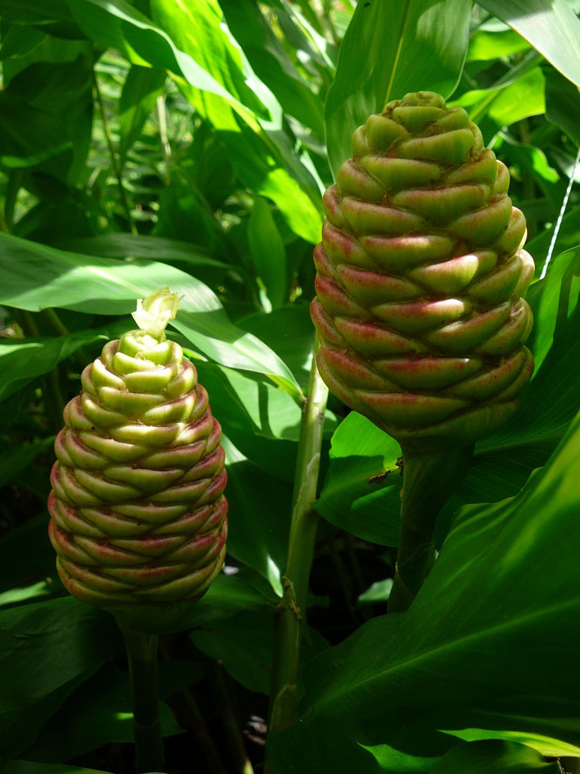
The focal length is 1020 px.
<question>What does the thin stem in background @ <299, 555> measure across? Give it in centimeters.</question>
<answer>0.9 centimeters</answer>
<question>Ignore everything else; how wide is the white flower at cone tip?
1) 3.3 centimeters
2) 1.5 centimeters</question>
<answer>2)</answer>
<question>Can you measure the thin stem in background @ <299, 555> to the white flower at cone tip @ <156, 311>?
1) 13.2 centimeters
2) 3.7 centimeters
3) 25.0 centimeters
4) 7.0 centimeters</question>
<answer>1)</answer>
